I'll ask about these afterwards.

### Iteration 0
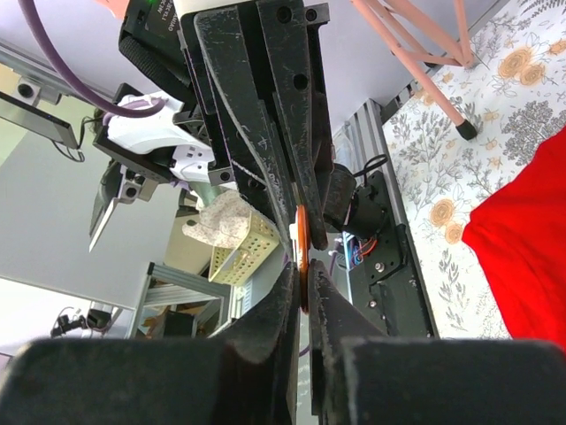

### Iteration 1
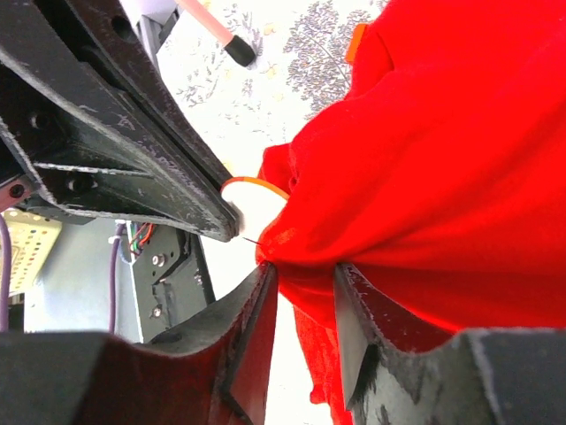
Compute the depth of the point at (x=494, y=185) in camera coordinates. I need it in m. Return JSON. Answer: {"estimate_m": 0.132}
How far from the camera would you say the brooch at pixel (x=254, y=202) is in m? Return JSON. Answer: {"estimate_m": 0.136}
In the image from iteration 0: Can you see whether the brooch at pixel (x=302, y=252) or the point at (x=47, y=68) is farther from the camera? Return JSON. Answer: {"estimate": "point at (x=47, y=68)"}
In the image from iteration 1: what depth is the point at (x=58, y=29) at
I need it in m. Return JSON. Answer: {"estimate_m": 0.134}
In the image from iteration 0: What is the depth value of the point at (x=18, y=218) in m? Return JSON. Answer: {"estimate_m": 2.093}
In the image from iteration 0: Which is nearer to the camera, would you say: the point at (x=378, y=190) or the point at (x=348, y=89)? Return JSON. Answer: {"estimate": "point at (x=378, y=190)"}
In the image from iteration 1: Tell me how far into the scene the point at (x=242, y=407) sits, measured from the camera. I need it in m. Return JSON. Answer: {"estimate_m": 0.069}
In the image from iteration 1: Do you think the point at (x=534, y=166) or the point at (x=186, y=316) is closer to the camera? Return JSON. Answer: {"estimate": "point at (x=534, y=166)"}
